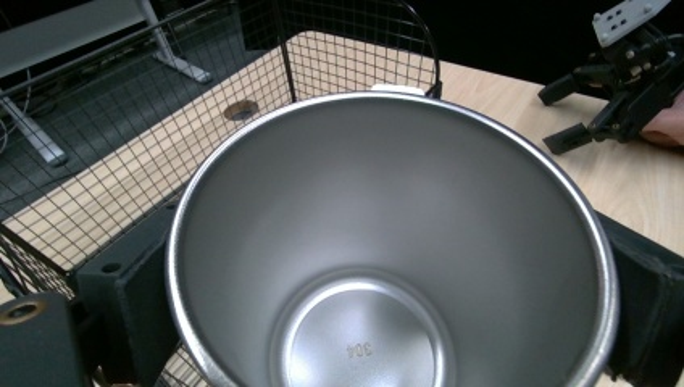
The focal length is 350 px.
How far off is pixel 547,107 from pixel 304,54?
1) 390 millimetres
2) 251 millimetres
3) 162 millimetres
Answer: 1)
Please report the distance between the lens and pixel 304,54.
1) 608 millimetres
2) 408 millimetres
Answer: 1)
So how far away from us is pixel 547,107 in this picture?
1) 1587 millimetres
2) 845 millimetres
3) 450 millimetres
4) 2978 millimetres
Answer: 3)
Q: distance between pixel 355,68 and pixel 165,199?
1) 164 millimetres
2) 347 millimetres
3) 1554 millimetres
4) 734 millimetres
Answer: 2)
